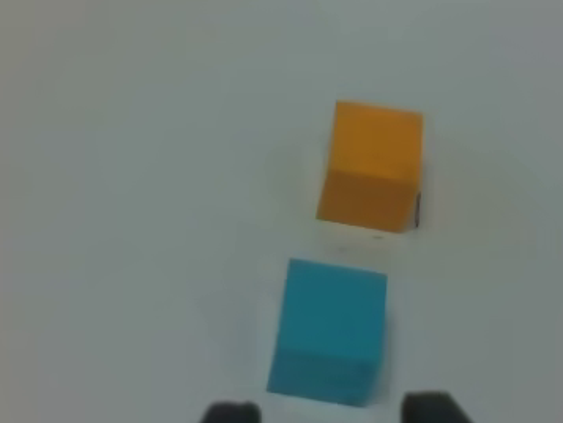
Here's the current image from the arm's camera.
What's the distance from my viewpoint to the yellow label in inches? I'd need a view that shows the yellow label, and this one doesn't.
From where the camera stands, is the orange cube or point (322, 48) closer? The orange cube is nearer the lens.
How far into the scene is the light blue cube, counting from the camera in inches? The camera is 14.2 inches from the light blue cube.
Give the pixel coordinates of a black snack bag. This image doesn't seem to have a black snack bag in it.
